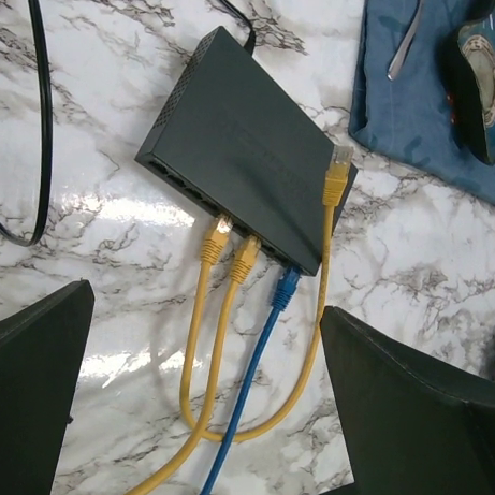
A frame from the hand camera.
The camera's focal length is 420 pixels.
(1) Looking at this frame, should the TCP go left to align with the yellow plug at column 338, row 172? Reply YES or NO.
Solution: NO.
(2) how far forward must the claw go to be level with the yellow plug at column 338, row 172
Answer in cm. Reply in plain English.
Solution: The forward distance from the fingertips along the gripper's pointing direction to the yellow plug at column 338, row 172 is 12.6 centimeters.
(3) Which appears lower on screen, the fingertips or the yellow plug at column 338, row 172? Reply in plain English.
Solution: The fingertips are lower in the photo.
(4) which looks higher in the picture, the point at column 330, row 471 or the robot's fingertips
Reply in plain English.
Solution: The robot's fingertips are higher in the picture.
